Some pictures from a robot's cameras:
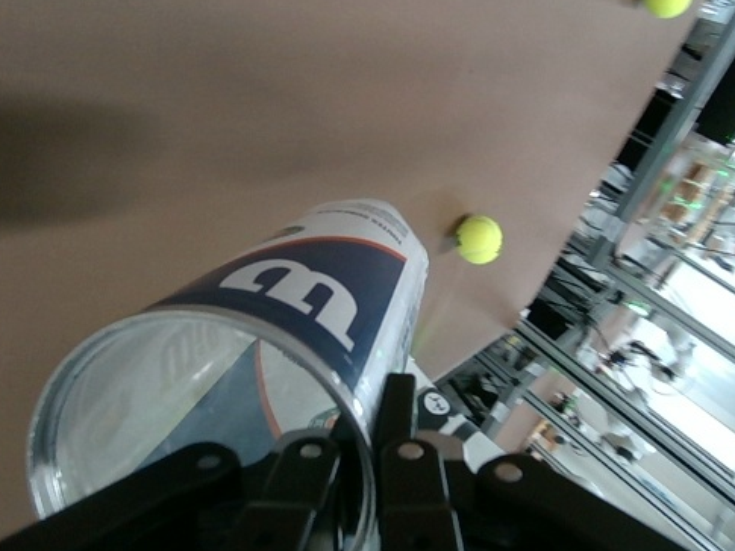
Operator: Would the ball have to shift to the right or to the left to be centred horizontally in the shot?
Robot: Left
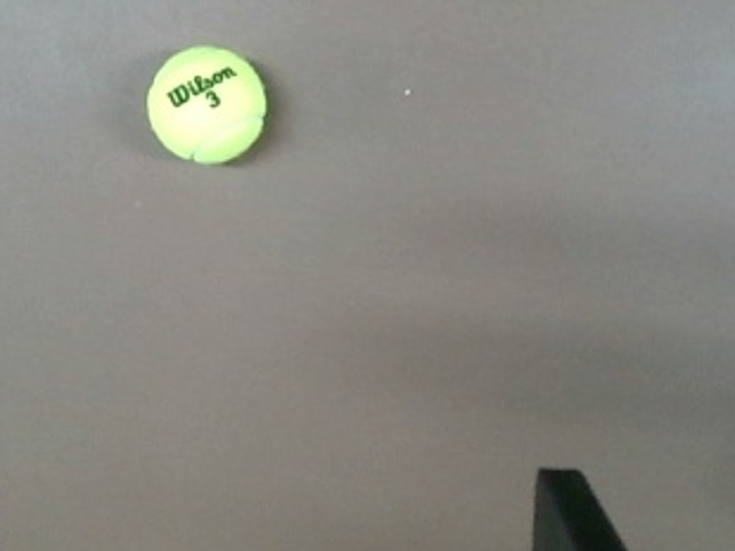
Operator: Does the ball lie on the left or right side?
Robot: Left
